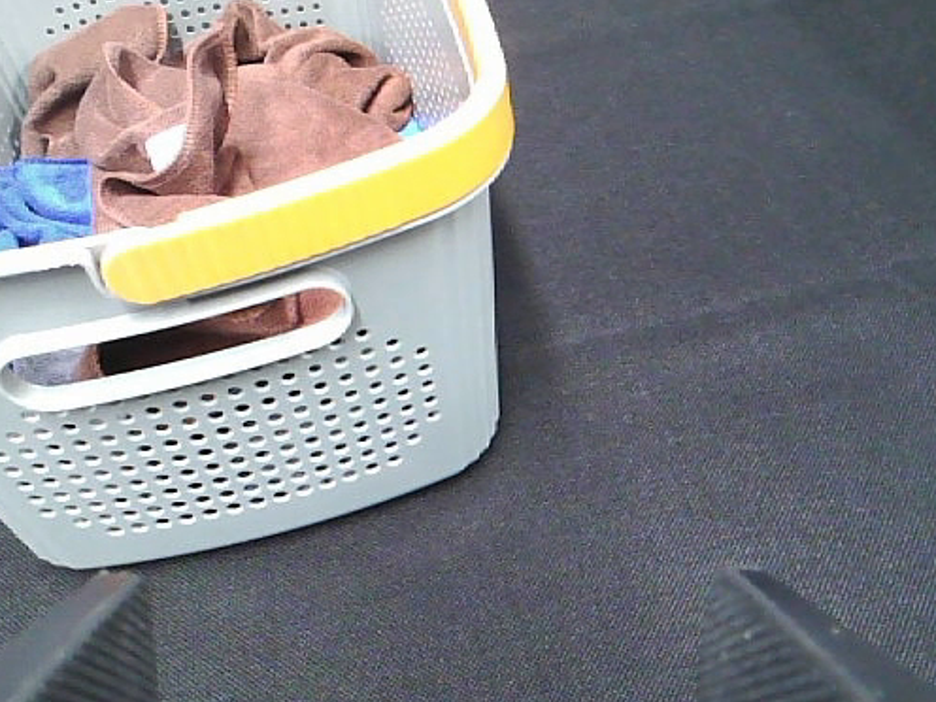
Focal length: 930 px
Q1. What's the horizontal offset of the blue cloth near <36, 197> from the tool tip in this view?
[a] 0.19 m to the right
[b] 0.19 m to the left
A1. [b] 0.19 m to the left

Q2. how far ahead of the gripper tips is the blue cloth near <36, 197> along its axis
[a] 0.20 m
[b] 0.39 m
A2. [b] 0.39 m

